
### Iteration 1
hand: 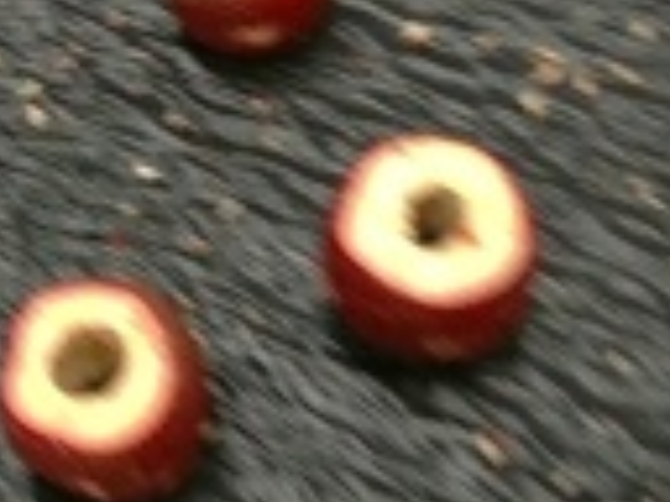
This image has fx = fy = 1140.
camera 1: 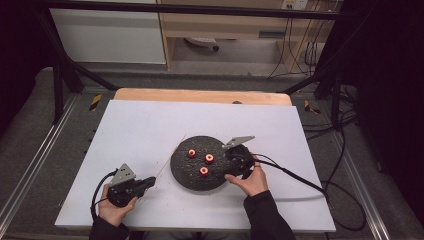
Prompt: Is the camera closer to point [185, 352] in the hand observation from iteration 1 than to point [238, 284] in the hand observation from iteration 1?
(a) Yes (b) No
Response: a

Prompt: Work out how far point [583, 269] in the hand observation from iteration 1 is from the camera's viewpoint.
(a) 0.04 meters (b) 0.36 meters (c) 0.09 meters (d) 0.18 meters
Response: d


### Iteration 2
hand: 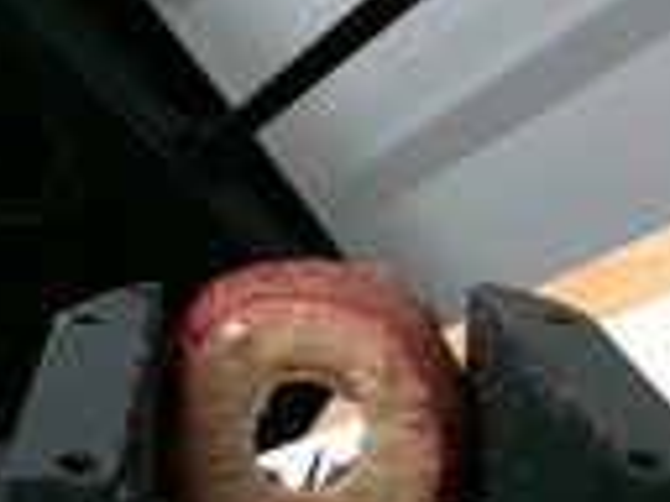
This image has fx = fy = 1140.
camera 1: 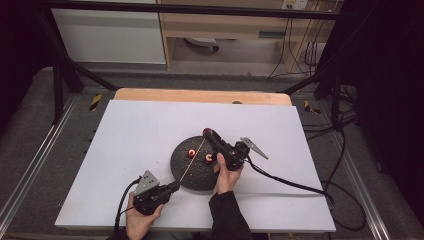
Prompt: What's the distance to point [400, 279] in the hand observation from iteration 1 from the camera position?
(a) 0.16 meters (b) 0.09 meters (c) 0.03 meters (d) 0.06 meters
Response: a

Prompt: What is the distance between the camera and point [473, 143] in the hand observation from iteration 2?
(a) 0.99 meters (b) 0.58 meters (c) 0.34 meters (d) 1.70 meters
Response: d

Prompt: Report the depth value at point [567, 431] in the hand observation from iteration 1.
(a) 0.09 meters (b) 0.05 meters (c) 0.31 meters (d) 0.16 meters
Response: d

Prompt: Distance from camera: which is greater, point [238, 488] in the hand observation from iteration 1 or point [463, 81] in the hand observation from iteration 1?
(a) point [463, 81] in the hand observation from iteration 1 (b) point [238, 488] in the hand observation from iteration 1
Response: a

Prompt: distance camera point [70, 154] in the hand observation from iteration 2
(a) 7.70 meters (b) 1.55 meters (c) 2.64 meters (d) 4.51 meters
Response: b

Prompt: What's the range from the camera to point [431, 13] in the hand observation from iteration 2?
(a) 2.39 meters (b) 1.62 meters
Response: b

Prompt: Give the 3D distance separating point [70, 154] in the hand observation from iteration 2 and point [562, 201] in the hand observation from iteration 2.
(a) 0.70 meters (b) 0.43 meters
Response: a

